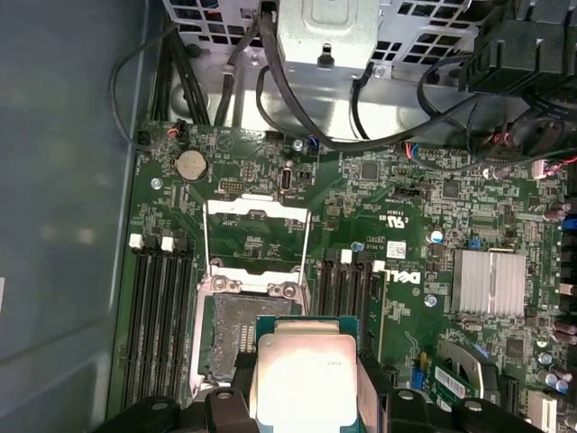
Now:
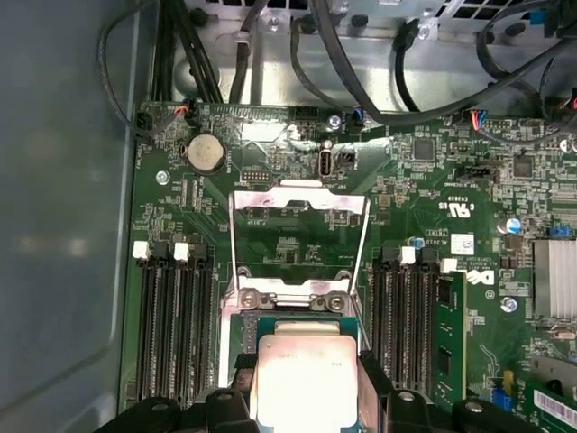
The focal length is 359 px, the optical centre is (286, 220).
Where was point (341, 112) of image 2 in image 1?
[304, 137]
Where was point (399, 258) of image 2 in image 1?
[339, 258]
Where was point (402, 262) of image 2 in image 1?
[342, 262]
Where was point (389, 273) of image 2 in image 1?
[334, 270]
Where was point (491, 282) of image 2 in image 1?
[418, 282]
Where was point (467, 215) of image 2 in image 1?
[402, 226]
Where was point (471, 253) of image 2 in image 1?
[403, 257]
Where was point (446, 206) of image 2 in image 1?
[385, 218]
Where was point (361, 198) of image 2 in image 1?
[306, 211]
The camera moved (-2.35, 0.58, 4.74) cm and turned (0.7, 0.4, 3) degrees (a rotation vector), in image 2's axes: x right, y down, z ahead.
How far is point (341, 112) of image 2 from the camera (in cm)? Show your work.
Same point in image 1: (304, 137)
Lens distortion: small
With the camera's turn undone = (304, 137) rotated by (-0.7, -0.4, -3) degrees = (297, 141)
Disparity in x = 297 - 341 = -44 px
Pixels from centre = 297 - 286 = 11 px
Depth = (focal length × move right - pixels from centre × move ahead) / disparity = (359 × (-2.35) - 11 × 4.74) / (-44) = (-843.65 - 52.14) / (-44) = -895.79 / (-44) = 20.4 cm
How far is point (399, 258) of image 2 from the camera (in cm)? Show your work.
Same point in image 1: (339, 258)
Lens distortion: small
With the camera's turn undone = (339, 258) rotated by (-0.7, -0.4, -3) degrees = (339, 260)
Disparity in x = 339 - 399 = -60 px
Pixels from centre = 339 - 286 = 53 px
Depth = (focal length × move right - pixels from centre × move ahead) / disparity = (359 × (-2.35) - 53 × 4.74) / (-60) = (-843.65 - 251.22) / (-60) = -1094.87 / (-60) = 18.2 cm
